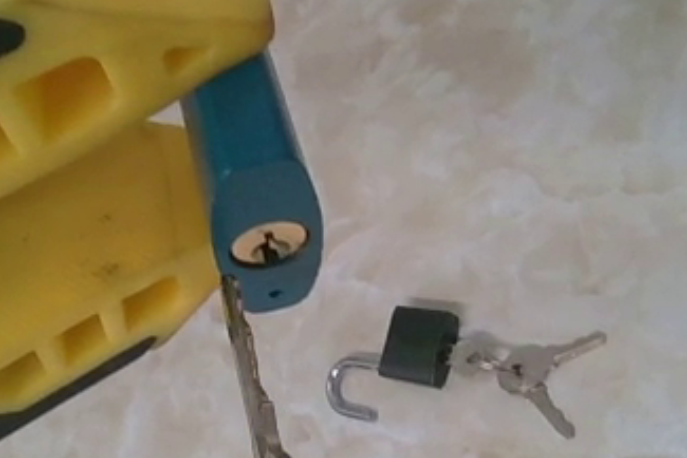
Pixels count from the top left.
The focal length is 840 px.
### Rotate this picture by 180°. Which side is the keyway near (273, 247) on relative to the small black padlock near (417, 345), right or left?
right

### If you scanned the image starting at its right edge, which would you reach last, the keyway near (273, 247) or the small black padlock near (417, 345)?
the keyway

